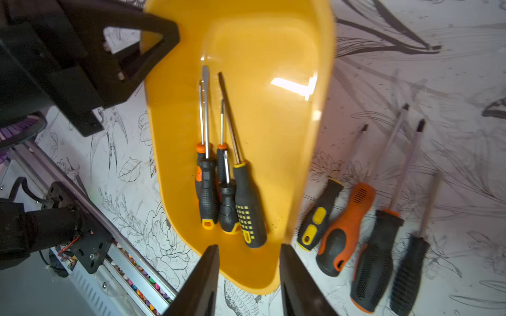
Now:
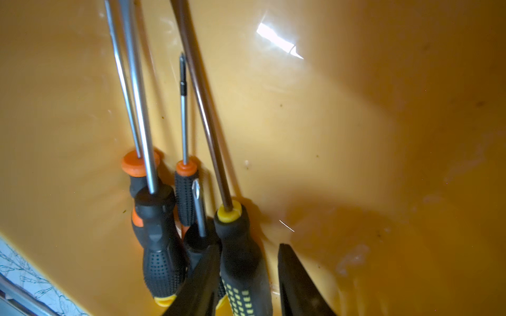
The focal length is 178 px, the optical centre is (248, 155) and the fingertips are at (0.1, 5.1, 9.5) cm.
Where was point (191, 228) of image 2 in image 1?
[222, 182]
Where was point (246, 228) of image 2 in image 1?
[248, 172]
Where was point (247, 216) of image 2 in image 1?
[248, 167]
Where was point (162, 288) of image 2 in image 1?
[207, 212]
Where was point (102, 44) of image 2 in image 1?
[195, 99]
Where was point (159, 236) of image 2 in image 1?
[208, 179]
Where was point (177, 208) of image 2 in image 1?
[216, 168]
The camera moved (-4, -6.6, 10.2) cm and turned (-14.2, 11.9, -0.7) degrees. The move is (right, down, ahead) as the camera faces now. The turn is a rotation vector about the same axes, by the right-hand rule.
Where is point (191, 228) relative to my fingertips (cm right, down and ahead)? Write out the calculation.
In image 1: (222, 182)
Lens distortion: small
Corrected for the turn = (222, 182) rotated by (14.2, -11.9, 0.7) degrees = (183, 137)
Shift in y = 137 - 228 = -91 px
Pixels from centre = 137 - 155 = -18 px
Depth = (focal length · move down - pixels from centre · move ahead) / shift = (178 · (-6.6) - (-18) · 10.2) / (-91) = (-1174.8 - (-183.6)) / (-91) = -991.2 / (-91) = 10.9 cm
Right of the camera ≈ -3.4 cm
Down from the camera ≈ 4.2 cm
From the fingertips = (right, down, depth) - fingertips = (-3.4, 4.2, 10.9) - (0.1, 5.1, 9.5) = (-3.5, -0.9, 1.4) cm
Would closing now pinch that exact spot? no
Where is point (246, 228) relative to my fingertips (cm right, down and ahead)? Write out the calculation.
In image 1: (248, 172)
Lens distortion: small
Corrected for the turn = (248, 172) rotated by (14.2, -11.9, 0.7) degrees = (210, 127)
Shift in y = 127 - 228 = -101 px
Pixels from centre = 127 - 155 = -28 px
Depth = (focal length · move down - pixels from centre · move ahead) / shift = (178 · (-6.6) - (-28) · 10.2) / (-101) = (-1174.8 - (-285.6)) / (-101) = -889.2 / (-101) = 8.8 cm
Right of the camera ≈ -0.1 cm
Down from the camera ≈ 3.4 cm
From the fingertips = (right, down, depth) - fingertips = (-0.1, 3.4, 8.8) - (0.1, 5.1, 9.5) = (-0.2, -1.7, -0.7) cm
Would closing now pinch that exact spot? no
